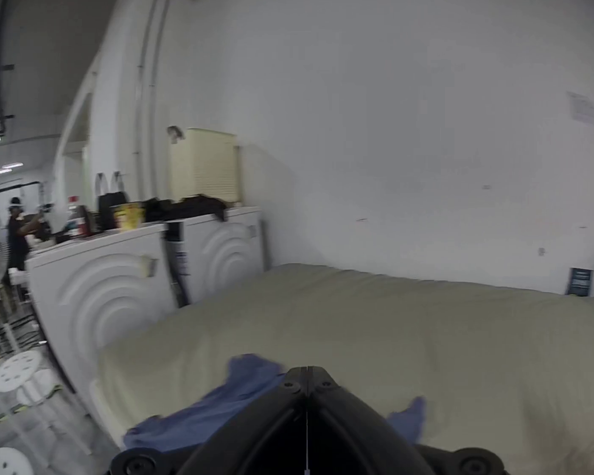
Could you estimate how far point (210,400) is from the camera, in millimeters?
401 millimeters

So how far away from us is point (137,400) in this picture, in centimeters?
38.2 centimeters

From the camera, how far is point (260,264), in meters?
1.339 meters

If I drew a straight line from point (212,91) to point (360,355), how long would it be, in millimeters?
2139 millimeters

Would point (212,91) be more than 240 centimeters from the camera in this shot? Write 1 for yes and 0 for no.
0

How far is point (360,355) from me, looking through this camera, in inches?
20.9 inches

